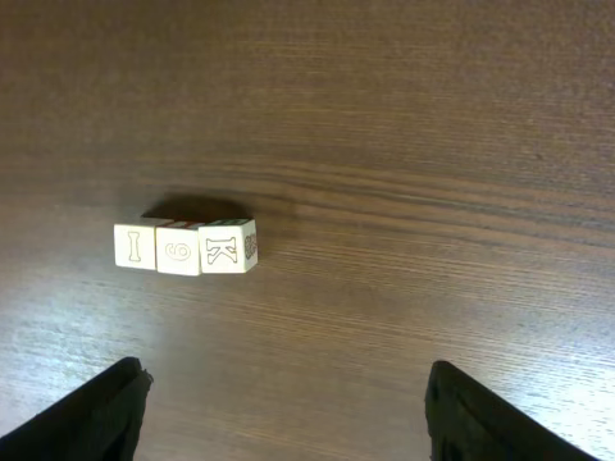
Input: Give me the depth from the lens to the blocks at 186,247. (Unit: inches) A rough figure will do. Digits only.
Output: 10
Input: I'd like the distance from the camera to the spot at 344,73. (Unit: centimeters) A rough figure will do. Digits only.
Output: 26
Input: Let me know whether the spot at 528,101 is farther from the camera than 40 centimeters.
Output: nope
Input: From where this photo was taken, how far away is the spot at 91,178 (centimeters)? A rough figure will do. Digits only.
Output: 30
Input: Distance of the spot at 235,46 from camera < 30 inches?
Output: yep
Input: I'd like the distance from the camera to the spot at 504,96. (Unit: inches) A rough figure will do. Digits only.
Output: 10
